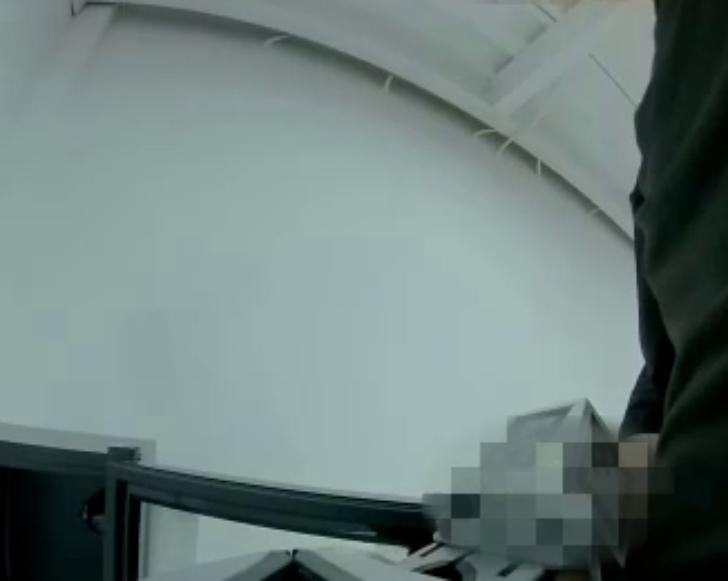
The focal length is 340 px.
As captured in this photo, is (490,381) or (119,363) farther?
(490,381)

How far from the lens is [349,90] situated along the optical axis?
1525mm

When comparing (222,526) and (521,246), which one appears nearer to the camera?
(222,526)

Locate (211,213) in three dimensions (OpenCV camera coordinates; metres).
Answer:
(-0.465, -0.261, 1.009)

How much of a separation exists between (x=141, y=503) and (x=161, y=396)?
0.575 metres

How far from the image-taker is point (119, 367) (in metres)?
0.727

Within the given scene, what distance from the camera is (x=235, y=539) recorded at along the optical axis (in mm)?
263

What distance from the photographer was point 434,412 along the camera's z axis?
115.8cm

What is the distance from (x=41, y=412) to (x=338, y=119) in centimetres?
149.4

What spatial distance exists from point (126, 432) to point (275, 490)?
2.270 ft

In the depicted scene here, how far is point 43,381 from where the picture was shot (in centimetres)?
61.1

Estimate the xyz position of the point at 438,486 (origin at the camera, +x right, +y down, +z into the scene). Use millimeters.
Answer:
(293, 668, 1070)

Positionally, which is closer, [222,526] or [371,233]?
[222,526]

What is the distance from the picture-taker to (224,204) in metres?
1.042

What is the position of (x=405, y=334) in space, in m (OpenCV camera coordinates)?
(0.147, 0.149, 1.200)

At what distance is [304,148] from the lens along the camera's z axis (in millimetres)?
1279

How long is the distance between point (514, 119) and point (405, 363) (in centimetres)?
155.9

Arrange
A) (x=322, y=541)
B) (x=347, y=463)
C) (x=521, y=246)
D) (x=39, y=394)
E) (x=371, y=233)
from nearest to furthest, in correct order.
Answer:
(x=322, y=541) → (x=39, y=394) → (x=347, y=463) → (x=371, y=233) → (x=521, y=246)

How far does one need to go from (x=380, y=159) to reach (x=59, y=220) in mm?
1190

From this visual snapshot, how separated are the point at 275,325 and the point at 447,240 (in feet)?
2.730

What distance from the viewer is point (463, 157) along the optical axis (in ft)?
5.656

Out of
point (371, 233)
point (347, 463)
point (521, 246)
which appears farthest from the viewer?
point (521, 246)

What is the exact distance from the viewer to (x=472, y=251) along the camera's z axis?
1516mm
